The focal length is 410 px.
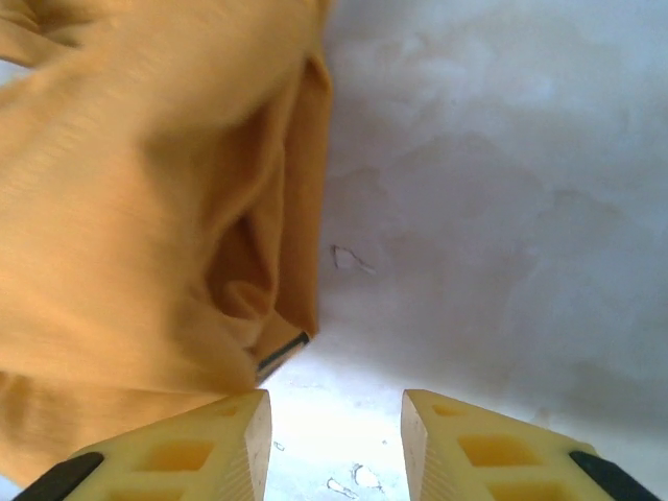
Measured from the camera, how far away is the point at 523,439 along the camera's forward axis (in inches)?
2.62

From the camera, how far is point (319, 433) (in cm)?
13.9

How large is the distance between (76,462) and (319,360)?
0.08 m

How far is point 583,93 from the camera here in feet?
0.38

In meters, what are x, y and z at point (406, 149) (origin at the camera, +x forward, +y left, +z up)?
(0.129, -0.023, 0.033)

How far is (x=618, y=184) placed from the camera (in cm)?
11.3

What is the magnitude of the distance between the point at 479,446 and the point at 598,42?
0.11 metres

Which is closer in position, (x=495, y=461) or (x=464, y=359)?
(x=495, y=461)

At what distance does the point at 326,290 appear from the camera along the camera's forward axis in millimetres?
137

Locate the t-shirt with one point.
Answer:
(126, 209)

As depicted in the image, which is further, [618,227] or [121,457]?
[618,227]

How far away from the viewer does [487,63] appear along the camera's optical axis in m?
0.12

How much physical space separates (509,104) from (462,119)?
0.045ft

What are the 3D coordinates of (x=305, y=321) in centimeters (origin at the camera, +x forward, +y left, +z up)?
(13.4, 0.9, -2.2)

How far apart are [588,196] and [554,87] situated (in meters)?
0.03

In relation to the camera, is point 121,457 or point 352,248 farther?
point 352,248

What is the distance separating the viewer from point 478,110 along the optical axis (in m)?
0.12

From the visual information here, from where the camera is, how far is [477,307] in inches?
4.86
